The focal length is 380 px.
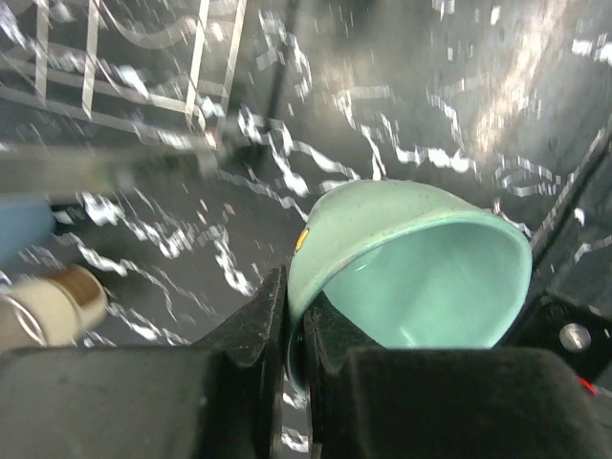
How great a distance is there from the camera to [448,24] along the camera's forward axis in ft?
0.825

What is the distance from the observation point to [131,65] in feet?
1.014

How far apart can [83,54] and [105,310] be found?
0.795 ft

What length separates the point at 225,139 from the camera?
309 millimetres

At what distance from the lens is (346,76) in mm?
275

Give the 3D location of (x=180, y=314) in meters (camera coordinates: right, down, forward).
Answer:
(-0.117, 0.081, 0.368)

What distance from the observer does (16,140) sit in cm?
35.5

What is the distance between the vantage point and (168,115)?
31.4 cm

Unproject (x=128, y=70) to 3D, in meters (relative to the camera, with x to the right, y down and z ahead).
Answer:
(-0.143, -0.135, 0.311)

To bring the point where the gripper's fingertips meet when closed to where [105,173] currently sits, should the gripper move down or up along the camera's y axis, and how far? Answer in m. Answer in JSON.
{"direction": "up", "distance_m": 0.045}

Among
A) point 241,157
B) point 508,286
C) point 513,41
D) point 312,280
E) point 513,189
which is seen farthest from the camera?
point 241,157

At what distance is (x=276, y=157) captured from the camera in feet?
0.995

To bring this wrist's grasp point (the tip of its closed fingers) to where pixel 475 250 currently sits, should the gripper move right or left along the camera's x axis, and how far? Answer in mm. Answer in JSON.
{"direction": "right", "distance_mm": 67}

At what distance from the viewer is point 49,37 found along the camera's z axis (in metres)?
0.319

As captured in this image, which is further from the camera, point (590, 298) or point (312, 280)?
point (590, 298)

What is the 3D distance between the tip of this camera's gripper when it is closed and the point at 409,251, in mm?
54

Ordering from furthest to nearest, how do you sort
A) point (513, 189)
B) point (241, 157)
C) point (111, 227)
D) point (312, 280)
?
1. point (111, 227)
2. point (241, 157)
3. point (513, 189)
4. point (312, 280)

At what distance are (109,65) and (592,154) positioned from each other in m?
0.378

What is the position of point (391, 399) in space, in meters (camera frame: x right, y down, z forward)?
(0.008, 0.014, 0.031)

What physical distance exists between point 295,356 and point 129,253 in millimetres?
302

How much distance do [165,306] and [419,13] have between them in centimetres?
32.9

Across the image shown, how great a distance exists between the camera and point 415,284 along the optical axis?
166 mm

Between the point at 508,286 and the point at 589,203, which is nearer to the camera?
the point at 508,286

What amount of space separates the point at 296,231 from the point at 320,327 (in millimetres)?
231

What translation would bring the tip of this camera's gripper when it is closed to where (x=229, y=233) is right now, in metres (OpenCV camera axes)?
(-0.059, -0.017, 0.182)

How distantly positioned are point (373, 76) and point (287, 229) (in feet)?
0.447
